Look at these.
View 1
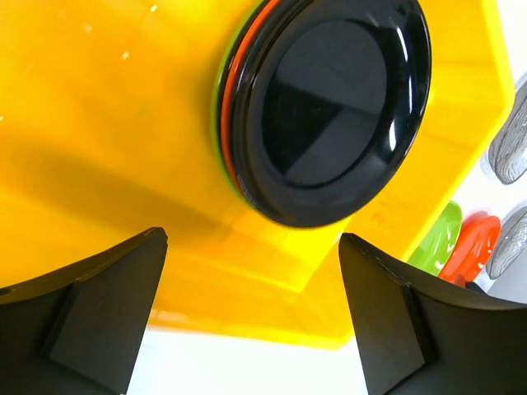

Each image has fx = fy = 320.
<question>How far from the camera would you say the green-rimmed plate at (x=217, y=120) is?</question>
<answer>167 millimetres.</answer>
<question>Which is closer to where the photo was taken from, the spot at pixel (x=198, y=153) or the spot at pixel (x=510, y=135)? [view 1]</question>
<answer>The spot at pixel (x=198, y=153).</answer>
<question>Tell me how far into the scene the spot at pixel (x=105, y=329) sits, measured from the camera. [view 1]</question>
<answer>96 millimetres.</answer>
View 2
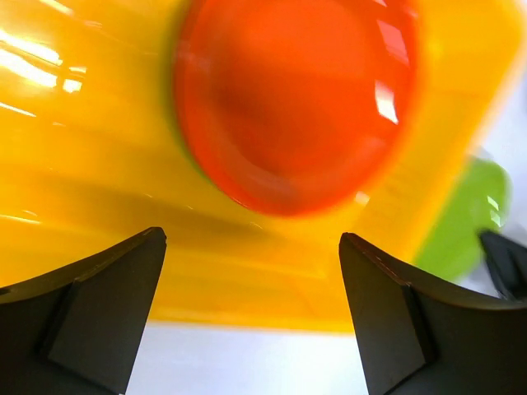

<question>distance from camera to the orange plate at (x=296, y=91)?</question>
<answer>220 millimetres.</answer>
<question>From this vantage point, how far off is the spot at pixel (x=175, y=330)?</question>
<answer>251 millimetres.</answer>
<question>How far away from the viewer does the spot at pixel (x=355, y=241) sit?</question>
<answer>125 millimetres.</answer>
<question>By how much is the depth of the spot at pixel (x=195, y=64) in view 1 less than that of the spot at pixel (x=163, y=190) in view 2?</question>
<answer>41 millimetres.</answer>
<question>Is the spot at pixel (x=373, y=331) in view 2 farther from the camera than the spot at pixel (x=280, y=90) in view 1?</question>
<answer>Nope.</answer>
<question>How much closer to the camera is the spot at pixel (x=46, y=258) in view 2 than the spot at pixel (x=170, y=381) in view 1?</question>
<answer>90 millimetres.</answer>
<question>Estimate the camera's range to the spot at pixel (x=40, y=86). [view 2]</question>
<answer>161 millimetres.</answer>
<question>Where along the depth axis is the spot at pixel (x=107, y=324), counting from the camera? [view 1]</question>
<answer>98 millimetres.</answer>
